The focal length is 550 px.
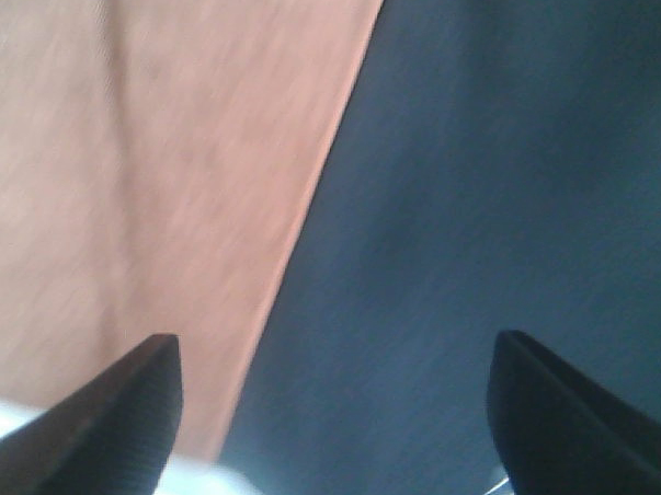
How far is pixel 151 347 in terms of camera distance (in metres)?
0.107

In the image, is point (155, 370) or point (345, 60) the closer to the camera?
point (155, 370)

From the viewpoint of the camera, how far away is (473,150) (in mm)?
296

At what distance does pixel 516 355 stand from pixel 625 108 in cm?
23.8

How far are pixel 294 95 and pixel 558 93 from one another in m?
0.139

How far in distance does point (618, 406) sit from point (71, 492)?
0.267 ft

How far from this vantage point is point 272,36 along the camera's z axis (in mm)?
282

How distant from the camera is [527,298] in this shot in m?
0.317

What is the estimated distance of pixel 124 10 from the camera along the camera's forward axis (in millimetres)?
281

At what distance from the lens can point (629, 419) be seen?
0.275ft

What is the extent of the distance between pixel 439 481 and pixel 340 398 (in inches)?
3.28

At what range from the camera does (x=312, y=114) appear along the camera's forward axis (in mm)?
292

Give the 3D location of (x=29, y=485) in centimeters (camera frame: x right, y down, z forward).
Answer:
(-3.5, 2.8, 6.6)

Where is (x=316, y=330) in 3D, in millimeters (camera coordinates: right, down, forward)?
(-8, 49, 324)

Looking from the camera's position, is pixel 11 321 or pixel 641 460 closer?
pixel 641 460

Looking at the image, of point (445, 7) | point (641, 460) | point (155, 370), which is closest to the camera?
point (641, 460)

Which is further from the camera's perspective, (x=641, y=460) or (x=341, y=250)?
(x=341, y=250)

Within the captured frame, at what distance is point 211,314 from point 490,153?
182 millimetres

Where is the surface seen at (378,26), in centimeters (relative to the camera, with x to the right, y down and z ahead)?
(2.5, -11.4, 28.0)

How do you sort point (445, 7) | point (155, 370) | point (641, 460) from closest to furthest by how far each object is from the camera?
point (641, 460)
point (155, 370)
point (445, 7)

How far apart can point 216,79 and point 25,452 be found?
24.4cm

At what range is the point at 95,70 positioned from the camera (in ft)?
0.945

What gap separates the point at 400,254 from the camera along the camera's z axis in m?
0.312
